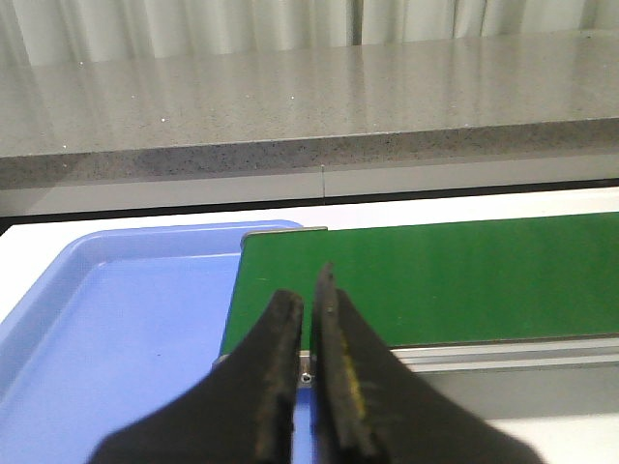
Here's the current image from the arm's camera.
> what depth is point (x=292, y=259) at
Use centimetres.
40.1 centimetres
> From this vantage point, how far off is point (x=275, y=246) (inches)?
16.5 inches
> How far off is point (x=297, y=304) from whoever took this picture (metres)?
0.102 metres
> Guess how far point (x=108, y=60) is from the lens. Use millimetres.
1081 millimetres
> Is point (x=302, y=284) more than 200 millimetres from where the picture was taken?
yes
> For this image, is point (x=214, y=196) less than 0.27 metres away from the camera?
no
